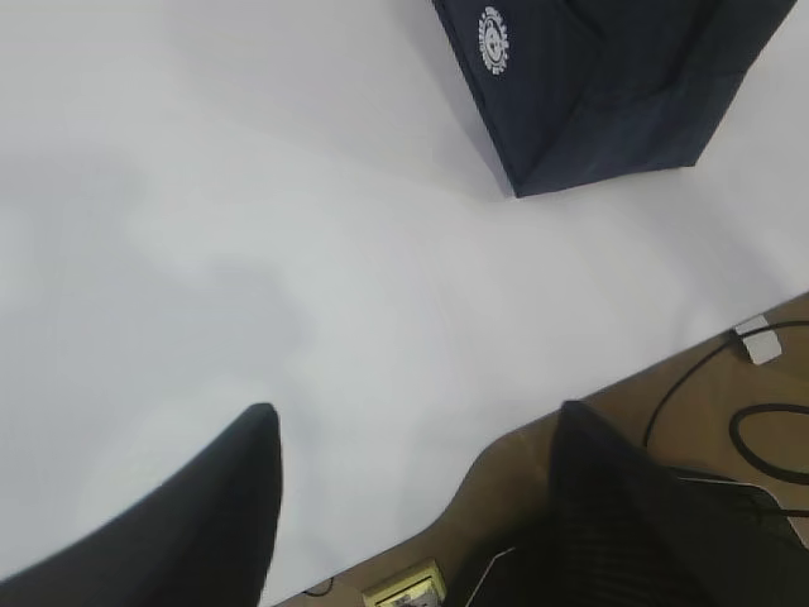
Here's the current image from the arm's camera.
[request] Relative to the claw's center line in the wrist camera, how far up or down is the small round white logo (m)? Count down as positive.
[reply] -0.075
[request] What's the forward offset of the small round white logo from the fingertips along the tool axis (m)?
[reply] 0.273
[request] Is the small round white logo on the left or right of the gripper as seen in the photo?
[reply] right
